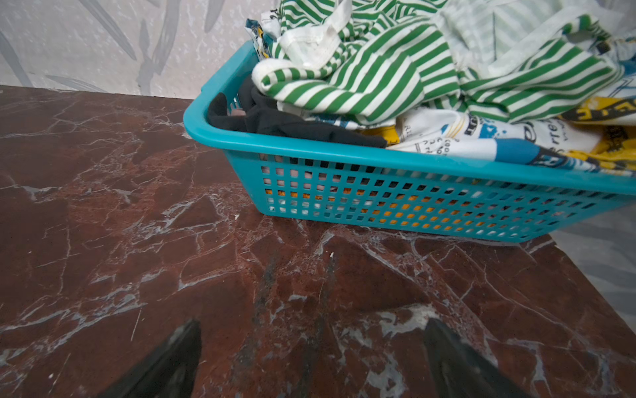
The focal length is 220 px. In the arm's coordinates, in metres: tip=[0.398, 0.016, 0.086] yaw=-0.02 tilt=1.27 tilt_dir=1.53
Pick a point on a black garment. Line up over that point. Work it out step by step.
Black garment: pixel (263, 119)
Going straight down, the gripper lands at: (299, 371)
Offset right in the picture ~ -0.029 m
Offset up in the picture ~ 0.096 m
Picture right, in the arm's axes = (cos(yaw), sin(yaw)) = (cos(-0.02), sin(-0.02)) = (1.000, -0.020)
Picture up, in the arm's axes = (-sin(yaw), cos(yaw)) = (0.020, 1.000)
Move = offset right * picture right + offset up * picture up = -0.029 * (1.000, -0.020) + 0.096 * (0.020, 1.000) = (-0.027, 0.097) m
Target = tip + move = (0.398, 0.016) + (-0.027, 0.097) = (0.371, 0.113) m
Length of the move = sqrt((-0.027)**2 + 0.097**2) = 0.101 m
Already lined up (within 0.02 m)? 0.101 >= 0.02, so no
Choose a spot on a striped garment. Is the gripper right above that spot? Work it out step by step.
Striped garment: pixel (478, 57)
Going straight down, the gripper lands at: (299, 371)
Offset right in the picture ~ 0.129 m
Offset up in the picture ~ 0.165 m
Picture right, in the arm's axes = (cos(yaw), sin(yaw)) = (cos(-0.02), sin(-0.02)) = (1.000, -0.020)
Picture up, in the arm's axes = (-sin(yaw), cos(yaw)) = (0.020, 1.000)
Move = offset right * picture right + offset up * picture up = 0.129 * (1.000, -0.020) + 0.165 * (0.020, 1.000) = (0.132, 0.162) m
Target = tip + move = (0.398, 0.016) + (0.132, 0.162) = (0.530, 0.178) m
Length of the move = sqrt(0.132**2 + 0.162**2) = 0.209 m
Lined up (within 0.02 m)? 0.209 >= 0.02, so no
